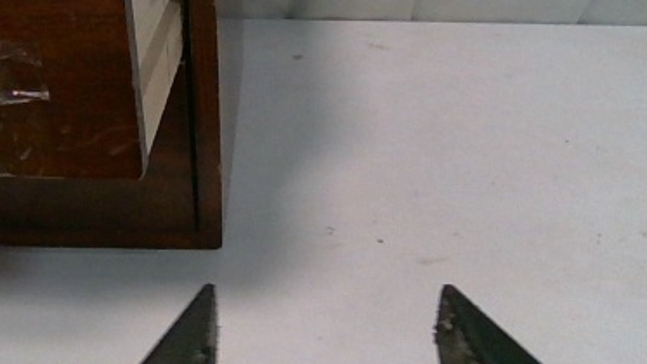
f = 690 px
Input: is the drawer @ (32, 53) on the gripper's right side
(yes/no)
Output: no
Input: How far in front of the tool tip does the drawer @ (32, 53) sit along the gripper's axis, ignoring sideways offset, in inches?
Output: 4.7 inches
